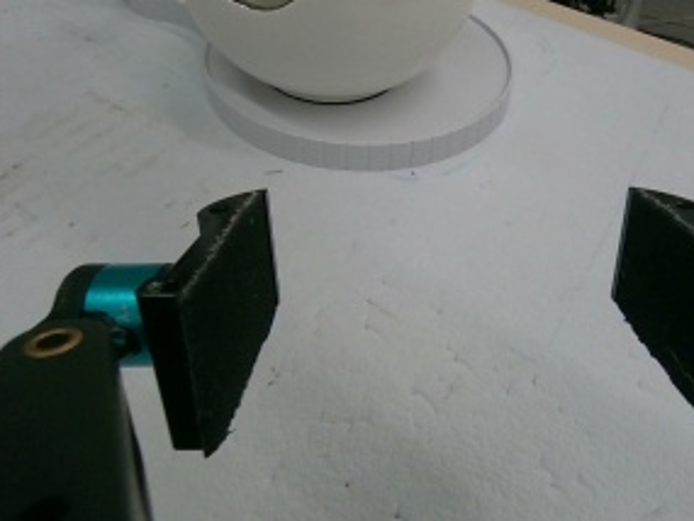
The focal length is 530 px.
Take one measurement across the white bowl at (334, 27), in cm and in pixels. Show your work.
Real span ≈ 10.9 cm
Edge pixels: (200, 31), (456, 31)
Span in the image = 456 − 200 = 256 px
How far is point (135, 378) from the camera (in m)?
0.171
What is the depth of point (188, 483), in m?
0.152
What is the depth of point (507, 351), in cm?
18.8
